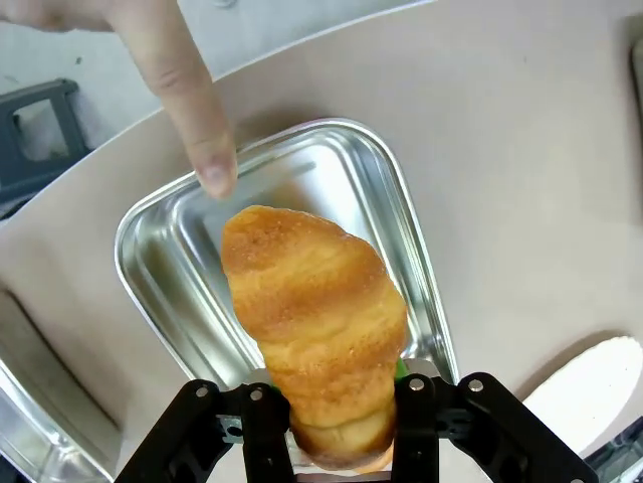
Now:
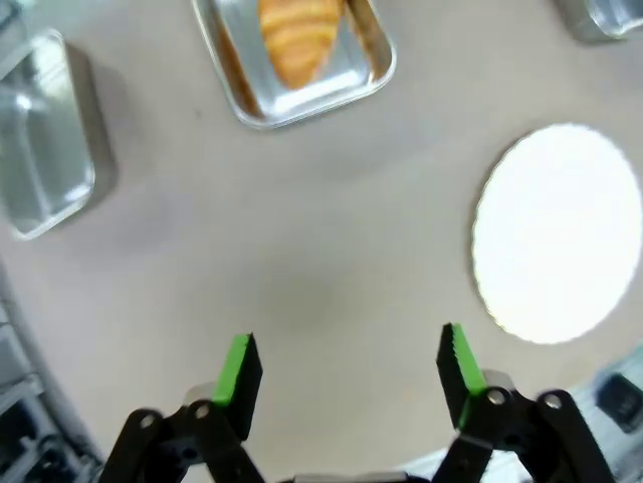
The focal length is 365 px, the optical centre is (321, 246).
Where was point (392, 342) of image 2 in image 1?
out of view
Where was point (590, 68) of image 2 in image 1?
out of view
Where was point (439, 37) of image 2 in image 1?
[504, 279]
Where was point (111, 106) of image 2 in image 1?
[80, 368]
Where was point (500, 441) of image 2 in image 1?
on the gripper
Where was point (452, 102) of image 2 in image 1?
[497, 349]
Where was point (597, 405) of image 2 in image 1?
hidden
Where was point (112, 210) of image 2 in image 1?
[124, 450]
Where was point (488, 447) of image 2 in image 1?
on the gripper
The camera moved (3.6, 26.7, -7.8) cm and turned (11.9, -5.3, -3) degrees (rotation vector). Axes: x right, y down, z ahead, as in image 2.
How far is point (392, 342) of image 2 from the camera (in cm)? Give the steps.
Match in image 1: out of view, so can't triangulate
Estimated depth ≈ 33.9 cm
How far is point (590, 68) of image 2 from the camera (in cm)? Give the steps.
Match in image 1: out of view, so can't triangulate
Estimated depth ≈ 28.2 cm
